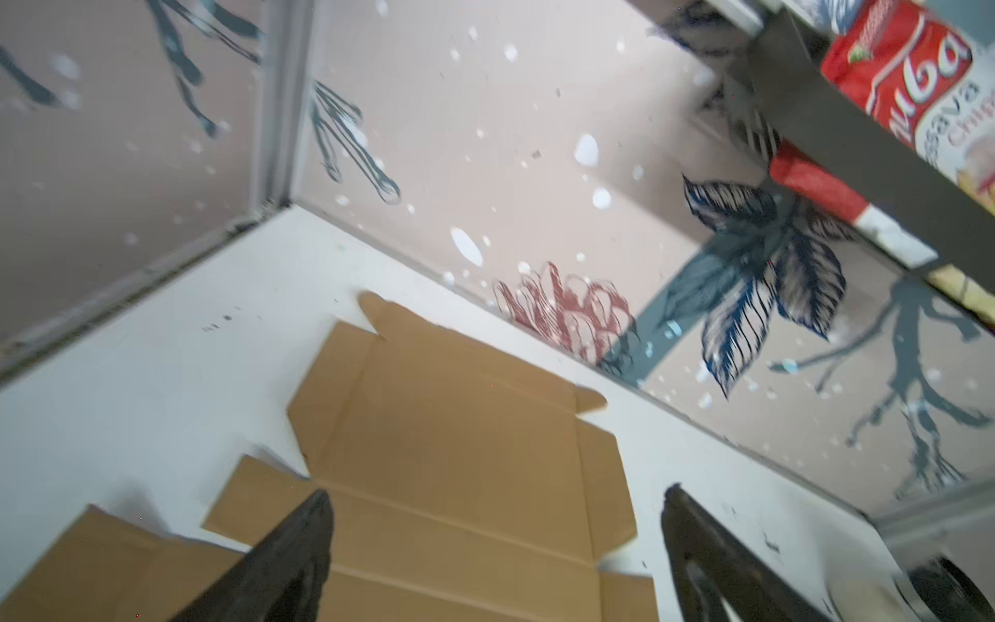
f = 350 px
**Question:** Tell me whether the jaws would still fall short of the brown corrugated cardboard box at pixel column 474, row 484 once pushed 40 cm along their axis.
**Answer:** No

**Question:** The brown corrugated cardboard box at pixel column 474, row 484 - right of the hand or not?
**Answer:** No

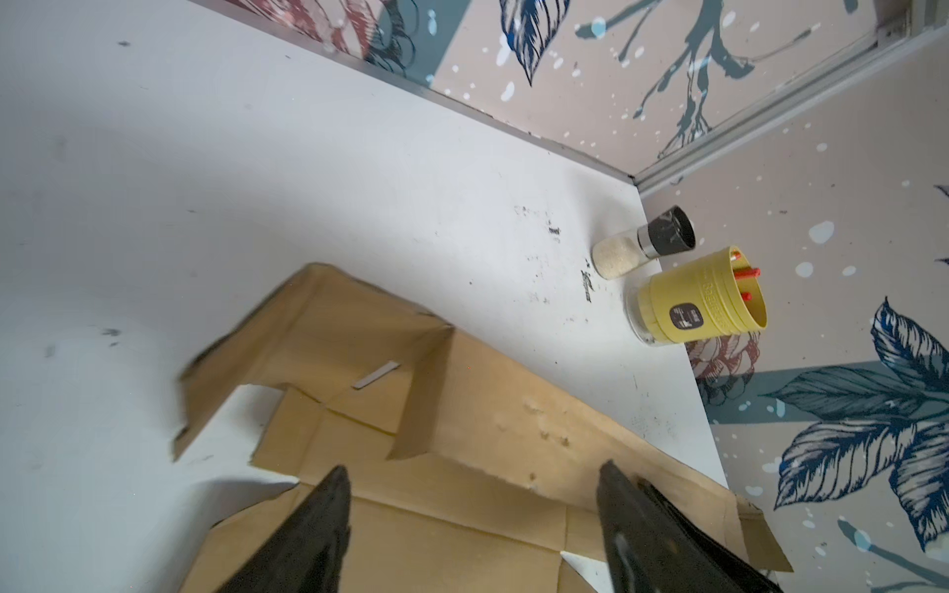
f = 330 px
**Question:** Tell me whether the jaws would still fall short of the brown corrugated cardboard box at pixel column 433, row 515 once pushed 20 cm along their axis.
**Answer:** No

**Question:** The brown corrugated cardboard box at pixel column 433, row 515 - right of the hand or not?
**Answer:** No

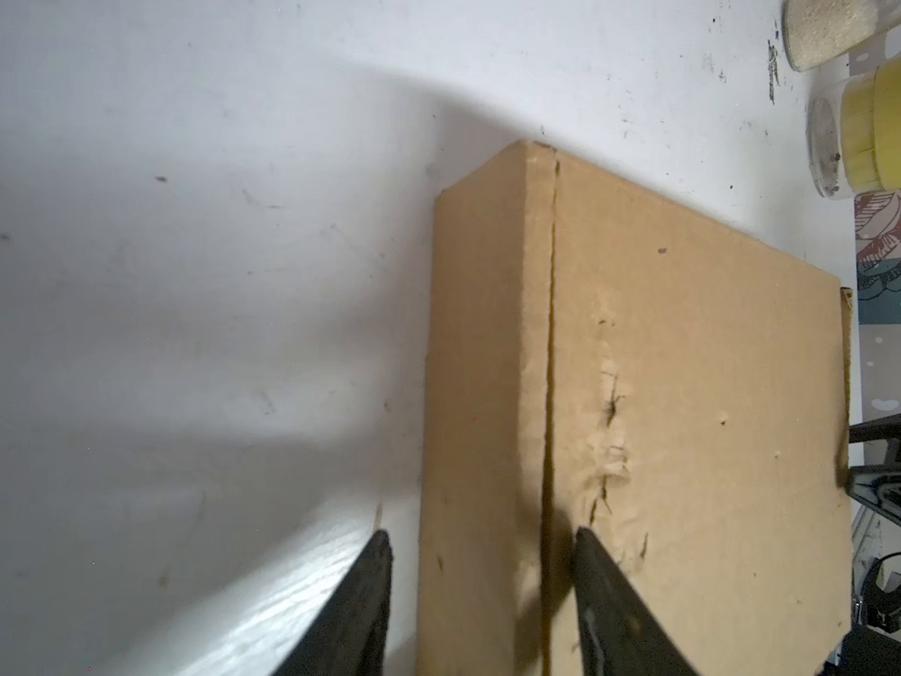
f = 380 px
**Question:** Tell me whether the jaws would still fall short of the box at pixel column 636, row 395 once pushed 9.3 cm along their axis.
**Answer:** No

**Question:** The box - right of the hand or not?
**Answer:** Yes

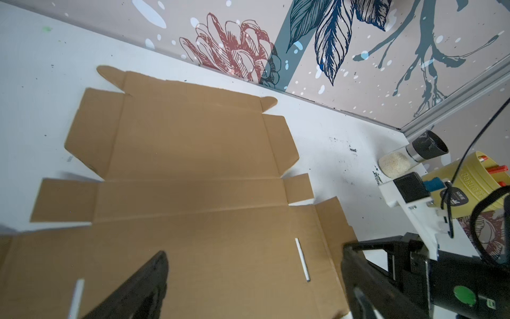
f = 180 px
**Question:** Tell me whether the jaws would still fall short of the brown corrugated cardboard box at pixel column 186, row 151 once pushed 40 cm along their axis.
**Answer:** No

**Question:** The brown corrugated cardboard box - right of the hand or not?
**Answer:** No

